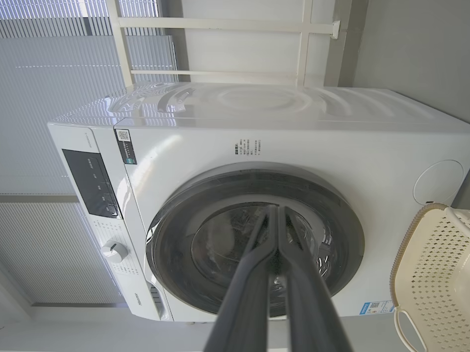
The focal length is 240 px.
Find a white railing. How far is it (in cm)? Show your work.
Pixel: (302, 27)
Edges: (114, 40), (308, 40)
Apparent size = 308 − 114 = 194 px
Actual size ≈ 75.5 cm
Distance from the camera = focal length × actual size ÷ apparent size = 240 × 75.5 ÷ 194 = 93.4 cm
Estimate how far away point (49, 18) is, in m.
0.969
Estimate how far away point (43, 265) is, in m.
1.650
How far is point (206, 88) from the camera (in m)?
0.652
